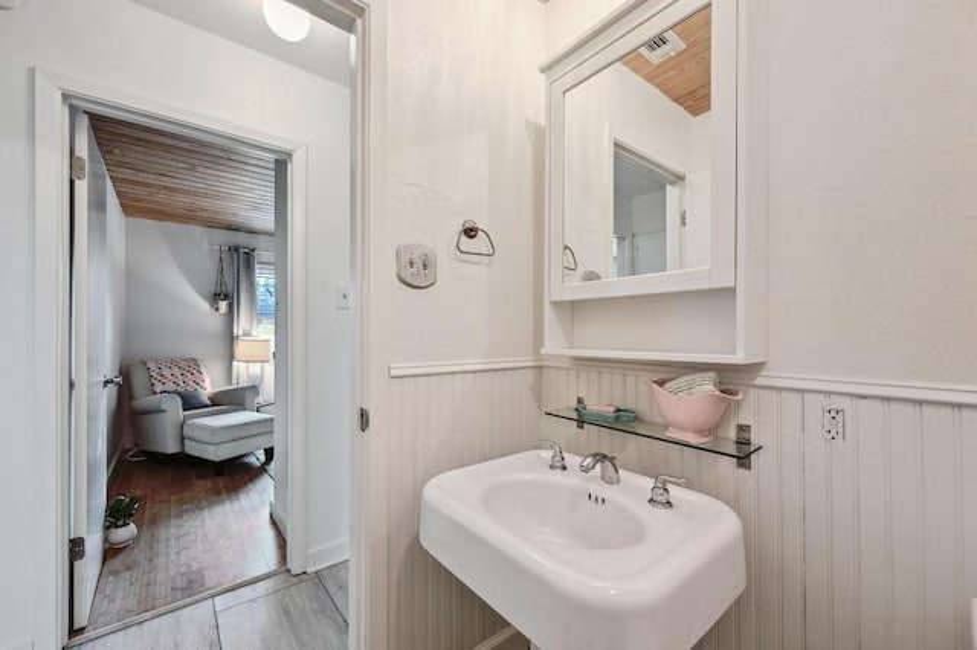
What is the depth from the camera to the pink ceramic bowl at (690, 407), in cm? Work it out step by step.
Edges: (652, 393), (742, 394)
True span parallel to the image plane ≈ 21.6 cm
Span in pixels = √((742 - 652)² + (394 - 393)²) = 90 px
Focal length ≈ 400 px
Depth = focal length · true span / span in pixels = 400 · 21.6 / 90 = 96.0 cm
